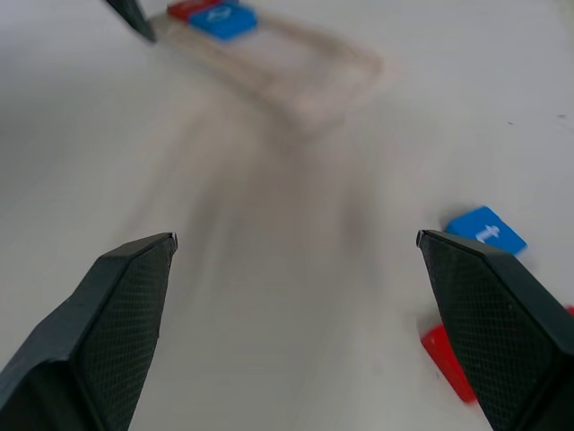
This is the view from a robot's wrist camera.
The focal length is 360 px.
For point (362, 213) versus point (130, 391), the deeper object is point (362, 213).
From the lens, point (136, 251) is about 8 cm away.
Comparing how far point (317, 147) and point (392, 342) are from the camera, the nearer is point (392, 342).
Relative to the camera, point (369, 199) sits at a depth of 21 cm.
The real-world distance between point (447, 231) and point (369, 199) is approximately 5 cm.
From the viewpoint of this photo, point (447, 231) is 19 cm away.
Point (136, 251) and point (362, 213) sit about 15 cm from each other.
